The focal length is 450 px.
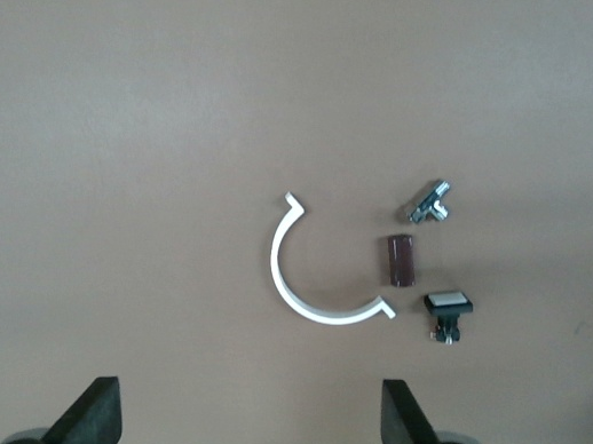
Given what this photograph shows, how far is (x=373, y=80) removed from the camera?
531mm

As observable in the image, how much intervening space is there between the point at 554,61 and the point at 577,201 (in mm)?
170

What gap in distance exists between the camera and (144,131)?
53.7cm

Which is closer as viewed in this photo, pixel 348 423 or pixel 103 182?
pixel 103 182

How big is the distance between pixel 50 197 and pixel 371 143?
406 mm

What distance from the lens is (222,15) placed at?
518 millimetres

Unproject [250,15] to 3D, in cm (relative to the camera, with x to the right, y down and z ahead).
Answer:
(-5.4, -24.0, 51.8)

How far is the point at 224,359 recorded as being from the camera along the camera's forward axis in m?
0.583

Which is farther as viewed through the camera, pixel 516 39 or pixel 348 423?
pixel 348 423

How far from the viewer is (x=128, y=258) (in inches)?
22.08

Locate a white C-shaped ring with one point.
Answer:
[285, 293]

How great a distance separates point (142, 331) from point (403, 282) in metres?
0.344

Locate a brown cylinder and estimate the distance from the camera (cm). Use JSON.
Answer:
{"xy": [401, 260], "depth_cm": 53.9}

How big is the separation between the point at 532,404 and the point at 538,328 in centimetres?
10.7

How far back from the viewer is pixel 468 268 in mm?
567

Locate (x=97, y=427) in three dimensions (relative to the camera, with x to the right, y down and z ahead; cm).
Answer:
(-6.0, 6.2, 12.8)

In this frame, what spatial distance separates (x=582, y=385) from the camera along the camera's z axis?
593 mm

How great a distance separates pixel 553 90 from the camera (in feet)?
1.755
